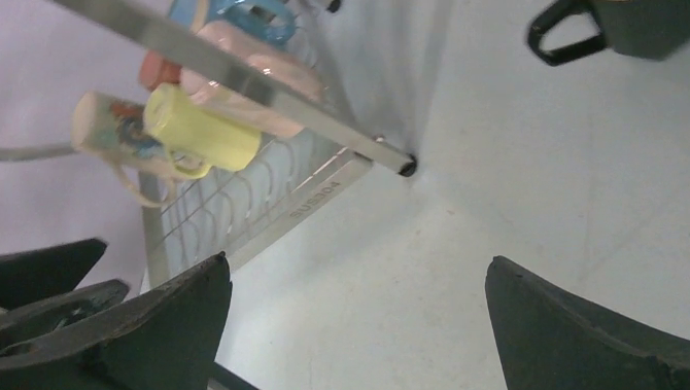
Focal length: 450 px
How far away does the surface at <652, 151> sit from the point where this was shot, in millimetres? 311 mm
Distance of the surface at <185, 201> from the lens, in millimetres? 630 mm
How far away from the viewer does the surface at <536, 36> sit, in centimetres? 28.8 cm
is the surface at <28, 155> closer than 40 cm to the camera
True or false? False
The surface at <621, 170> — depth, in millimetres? 322 mm
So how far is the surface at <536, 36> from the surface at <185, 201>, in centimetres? 50.0 cm
